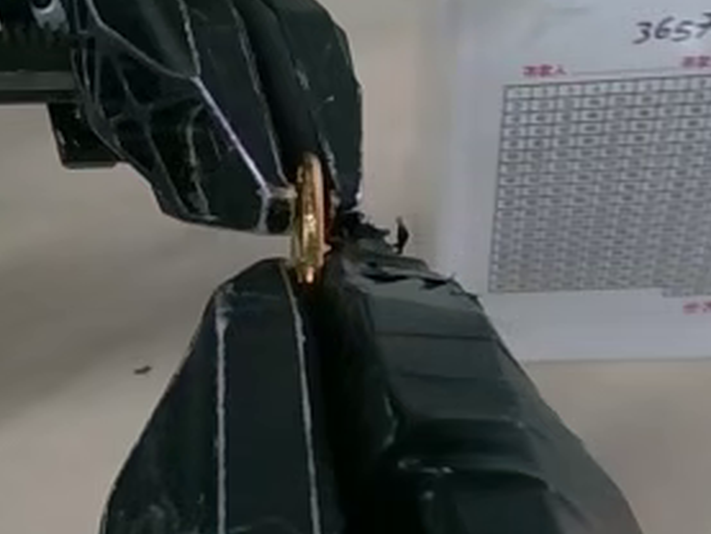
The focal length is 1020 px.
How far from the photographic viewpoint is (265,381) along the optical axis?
0.07m

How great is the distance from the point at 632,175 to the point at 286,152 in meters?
0.20

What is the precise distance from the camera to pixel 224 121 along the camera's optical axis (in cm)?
12.0

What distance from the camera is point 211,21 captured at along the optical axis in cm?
14.3

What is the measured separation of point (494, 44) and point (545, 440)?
8.44 inches

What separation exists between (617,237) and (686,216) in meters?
0.02

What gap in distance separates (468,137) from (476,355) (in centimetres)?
22.2

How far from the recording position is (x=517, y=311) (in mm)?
336

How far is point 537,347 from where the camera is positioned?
34.8 centimetres

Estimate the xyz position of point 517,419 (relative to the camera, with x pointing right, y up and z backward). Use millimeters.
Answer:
(10, -10, -70)

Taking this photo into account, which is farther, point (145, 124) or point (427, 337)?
point (145, 124)

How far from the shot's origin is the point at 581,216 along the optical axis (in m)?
0.31

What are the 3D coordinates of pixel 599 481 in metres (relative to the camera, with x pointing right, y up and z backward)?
(0.016, -0.014, -0.071)

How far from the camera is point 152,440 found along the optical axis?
0.233ft

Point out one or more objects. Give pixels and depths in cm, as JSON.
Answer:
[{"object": "gold coin", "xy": [304, 222], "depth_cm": 9.9}]

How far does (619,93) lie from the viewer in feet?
0.93

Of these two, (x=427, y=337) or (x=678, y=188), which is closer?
(x=427, y=337)
